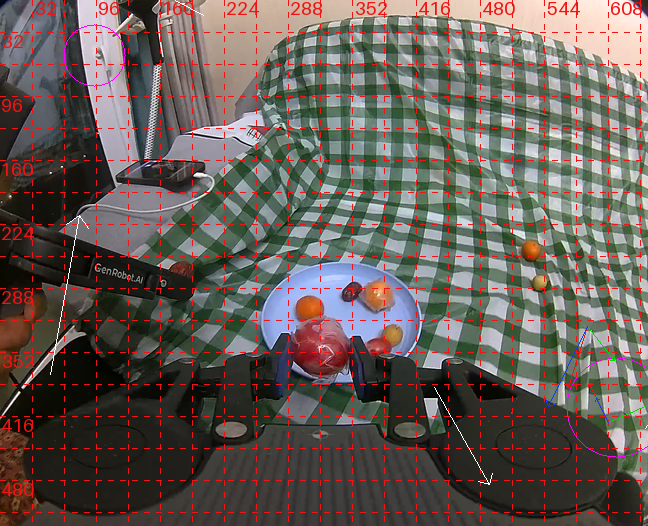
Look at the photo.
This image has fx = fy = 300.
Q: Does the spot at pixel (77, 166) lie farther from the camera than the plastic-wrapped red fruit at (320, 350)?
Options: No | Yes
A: Yes
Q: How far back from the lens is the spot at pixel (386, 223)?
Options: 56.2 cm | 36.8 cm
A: 56.2 cm
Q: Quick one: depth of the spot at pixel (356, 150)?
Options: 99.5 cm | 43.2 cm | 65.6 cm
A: 65.6 cm
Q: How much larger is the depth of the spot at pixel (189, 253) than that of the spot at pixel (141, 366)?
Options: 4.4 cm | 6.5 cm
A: 6.5 cm
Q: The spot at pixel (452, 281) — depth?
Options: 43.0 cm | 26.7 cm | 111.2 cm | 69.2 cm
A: 43.0 cm
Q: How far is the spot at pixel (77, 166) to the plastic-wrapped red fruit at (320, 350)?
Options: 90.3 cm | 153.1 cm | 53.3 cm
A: 153.1 cm
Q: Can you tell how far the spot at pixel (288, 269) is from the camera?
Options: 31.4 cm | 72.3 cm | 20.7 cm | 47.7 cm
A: 47.7 cm
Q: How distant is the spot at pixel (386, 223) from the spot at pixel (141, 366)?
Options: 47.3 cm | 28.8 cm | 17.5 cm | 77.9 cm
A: 47.3 cm
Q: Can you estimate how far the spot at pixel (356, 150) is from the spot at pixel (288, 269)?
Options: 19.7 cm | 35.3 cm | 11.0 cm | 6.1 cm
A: 35.3 cm
